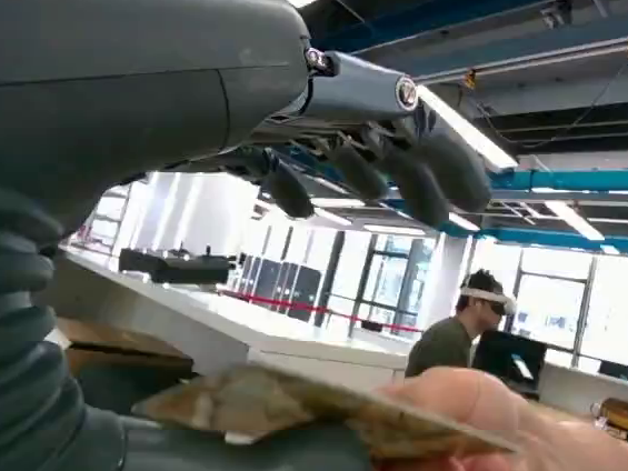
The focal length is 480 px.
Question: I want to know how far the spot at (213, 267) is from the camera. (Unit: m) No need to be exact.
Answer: Roughly 0.88 m

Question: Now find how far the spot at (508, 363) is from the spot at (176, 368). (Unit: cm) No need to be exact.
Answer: Roughly 220 cm

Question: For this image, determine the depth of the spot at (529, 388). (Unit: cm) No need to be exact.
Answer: Roughly 252 cm

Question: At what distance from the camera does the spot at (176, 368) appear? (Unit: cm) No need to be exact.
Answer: Roughly 86 cm

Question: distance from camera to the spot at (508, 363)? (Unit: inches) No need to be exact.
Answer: Roughly 101 in

